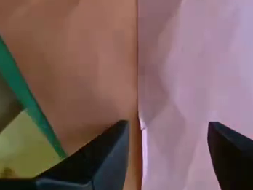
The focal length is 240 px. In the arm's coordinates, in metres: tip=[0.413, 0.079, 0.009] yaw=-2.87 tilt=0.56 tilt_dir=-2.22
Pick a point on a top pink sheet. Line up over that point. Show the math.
Top pink sheet: pixel (250, 54)
Going straight down, the gripper lands at: (155, 125)
Error right in the image ≈ 0.066 m
Error up in the image ≈ 0.041 m
Image right, in the arm's axes = (cos(yaw), sin(yaw)) = (cos(-2.87), sin(-2.87)) = (-0.963, -0.268)
Image up, in the arm's axes = (-sin(yaw), cos(yaw)) = (0.268, -0.963)
Move = error right × image right + error up × image up = 0.066 × (-0.963, -0.268) + 0.041 × (0.268, -0.963) = (-0.053, -0.057) m
Target = tip + move = (0.413, 0.079) + (-0.053, -0.057) = (0.360, 0.022) m
Length of the move = √((-0.053)² + (-0.057)²) = 0.078 m
Lined up before moving (within 0.02 m)? 0.078 ≥ 0.02, so no
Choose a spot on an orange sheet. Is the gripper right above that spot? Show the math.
Orange sheet: pixel (72, 54)
Going straight down, the gripper lands at: (155, 125)
Error right in the image ≈ -0.042 m
Error up in the image ≈ 0.035 m
Image right, in the arm's axes = (cos(yaw), sin(yaw)) = (cos(-2.87), sin(-2.87)) = (-0.963, -0.268)
Image up, in the arm's axes = (-sin(yaw), cos(yaw)) = (0.268, -0.963)
Move = error right × image right + error up × image up = -0.042 × (-0.963, -0.268) + 0.035 × (0.268, -0.963) = (0.050, -0.022) m
Target = tip + move = (0.413, 0.079) + (0.050, -0.022) = (0.463, 0.057) m
Length of the move = √(0.050² + (-0.022)²) = 0.055 m
Lined up (within 0.02 m)? 0.055 ≥ 0.02, so no
